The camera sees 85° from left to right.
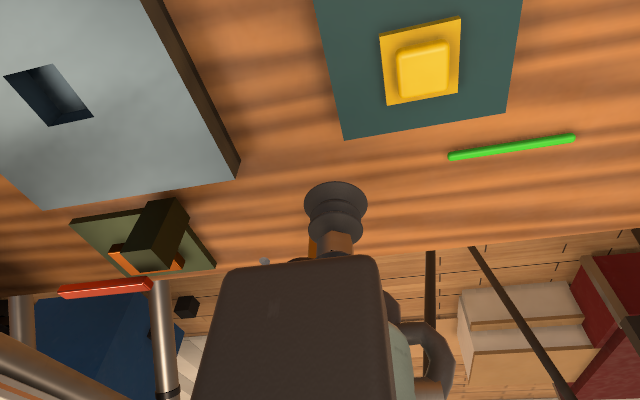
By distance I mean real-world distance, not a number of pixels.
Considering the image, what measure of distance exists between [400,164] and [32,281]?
67.4cm

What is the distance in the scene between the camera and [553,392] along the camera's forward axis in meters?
3.210

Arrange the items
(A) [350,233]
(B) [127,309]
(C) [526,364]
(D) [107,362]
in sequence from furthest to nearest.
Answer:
(C) [526,364]
(B) [127,309]
(D) [107,362]
(A) [350,233]

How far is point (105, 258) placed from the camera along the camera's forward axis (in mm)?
544

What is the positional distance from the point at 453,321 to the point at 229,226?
2162mm

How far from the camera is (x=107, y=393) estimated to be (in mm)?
647

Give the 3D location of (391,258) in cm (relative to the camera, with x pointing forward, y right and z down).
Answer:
(184.0, 37.9, 31.0)

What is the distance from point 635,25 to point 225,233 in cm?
50.1

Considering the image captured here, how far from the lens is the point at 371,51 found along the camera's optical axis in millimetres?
264

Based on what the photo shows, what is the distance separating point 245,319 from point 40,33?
1.132 feet

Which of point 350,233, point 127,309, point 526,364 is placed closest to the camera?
point 350,233

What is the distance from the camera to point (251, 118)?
372mm

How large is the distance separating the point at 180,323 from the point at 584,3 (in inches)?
106.24

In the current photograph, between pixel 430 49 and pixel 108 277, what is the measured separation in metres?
0.623

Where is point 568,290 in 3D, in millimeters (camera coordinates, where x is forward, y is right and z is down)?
(1890, 1353, 493)

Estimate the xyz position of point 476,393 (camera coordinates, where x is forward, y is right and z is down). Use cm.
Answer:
(330.0, 148.8, 184.0)

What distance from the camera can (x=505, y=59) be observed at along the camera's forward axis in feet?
0.868

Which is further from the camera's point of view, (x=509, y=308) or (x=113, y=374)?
(x=113, y=374)

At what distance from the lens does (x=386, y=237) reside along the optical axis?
504 mm

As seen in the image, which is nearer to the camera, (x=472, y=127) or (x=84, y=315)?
(x=472, y=127)

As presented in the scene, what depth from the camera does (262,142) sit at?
1.290 feet

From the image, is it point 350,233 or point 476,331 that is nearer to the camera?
point 350,233

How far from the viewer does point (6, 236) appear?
1.746ft
